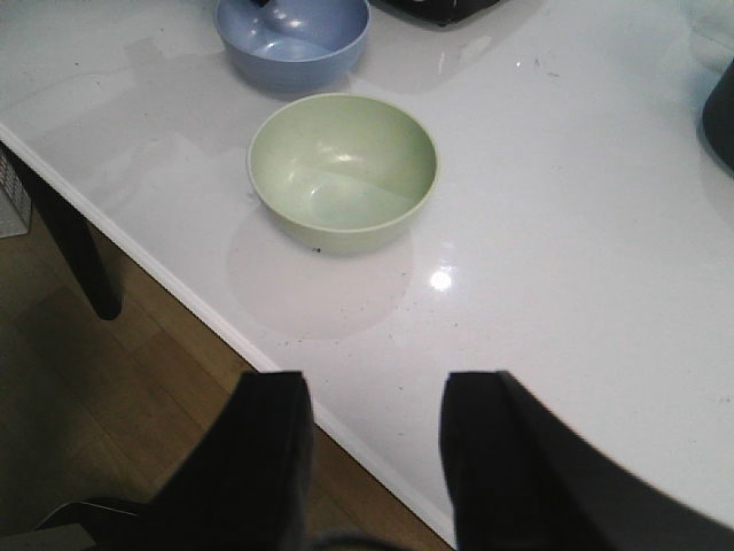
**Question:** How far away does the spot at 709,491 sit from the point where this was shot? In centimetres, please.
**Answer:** 33.7

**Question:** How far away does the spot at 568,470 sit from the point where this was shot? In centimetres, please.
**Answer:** 7.8

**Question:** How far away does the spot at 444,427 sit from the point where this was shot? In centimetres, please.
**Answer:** 10.6

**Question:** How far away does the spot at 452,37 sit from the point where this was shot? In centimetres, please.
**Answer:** 58.2

